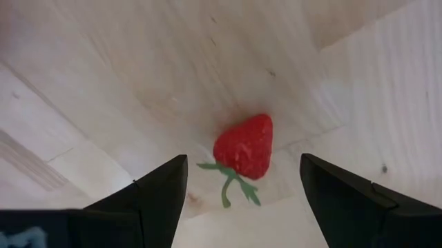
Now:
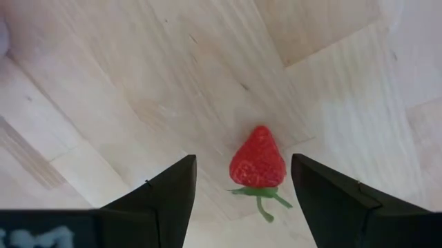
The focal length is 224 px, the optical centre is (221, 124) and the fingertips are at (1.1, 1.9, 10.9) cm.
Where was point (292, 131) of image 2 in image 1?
[319, 118]
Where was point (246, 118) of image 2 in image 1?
[270, 105]
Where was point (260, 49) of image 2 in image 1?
[292, 32]
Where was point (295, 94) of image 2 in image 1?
[327, 79]
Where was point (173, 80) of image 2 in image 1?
[187, 68]
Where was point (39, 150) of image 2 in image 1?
[33, 151]
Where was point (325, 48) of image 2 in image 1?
[367, 25]
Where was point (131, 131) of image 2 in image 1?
[138, 126]
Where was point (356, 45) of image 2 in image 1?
[403, 19]
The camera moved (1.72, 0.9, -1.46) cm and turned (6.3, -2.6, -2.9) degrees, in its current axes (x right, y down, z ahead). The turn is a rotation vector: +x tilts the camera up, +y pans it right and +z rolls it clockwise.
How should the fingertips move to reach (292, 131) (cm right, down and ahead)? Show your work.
In image 1: (319, 118)
Lens distortion: small
Without the rotation = (319, 118) rotated by (-6.3, 2.6, 2.9) degrees = (331, 148)
Parallax in x = 331 − 292 = 39 px
Pixels from centre = 331 − 221 = 110 px
Depth = (focal length × move right − pixels from centre × move ahead) / parallax = (224 × 1.72 − 110 × (-1.46)) / 39 = (385.28 − (-160.6)) / 39 = 545.88 / 39 = 14.0 cm
Right of the camera = (x − centre x) × depth / focal length = (292 − 221) × 14.0 / 224 = 4.4 cm
Down from the camera = (y − centre y) × depth / focal length = (131 − 124) × 14.0 / 224 = 0.4 cm
From the fingertips = (right, down, depth) − fingertips = (4.4, 0.4, 14.0) − (1.1, 1.9, 10.9) = (3.3, -1.5, 3.1) cm
If I closed now, would that point be between the fingertips? no
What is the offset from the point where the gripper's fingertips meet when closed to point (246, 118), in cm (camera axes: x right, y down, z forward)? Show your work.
In image 1: (270, 105)
Lens distortion: small
Without the rotation = (270, 105) rotated by (-6.3, 2.6, 2.9) degrees = (281, 132)
Parallax in x = 281 − 246 = 35 px
Pixels from centre = 281 − 221 = 60 px
Depth = (focal length × move right − pixels from centre × move ahead) / parallax = (224 × 1.72 − 60 × (-1.46)) / 35 = (385.28 − (-87.6)) / 35 = 472.88 / 35 = 13.5 cm
Right of the camera = (x − centre x) × depth / focal length = (246 − 221) × 13.5 / 224 = 1.5 cm
Down from the camera = (y − centre y) × depth / focal length = (118 − 124) × 13.5 / 224 = -0.4 cm
From the fingertips = (right, down, depth) − fingertips = (1.5, -0.4, 13.5) − (1.1, 1.9, 10.9) = (0.4, -2.3, 2.6) cm
If I closed now, would that point be between the fingertips? no
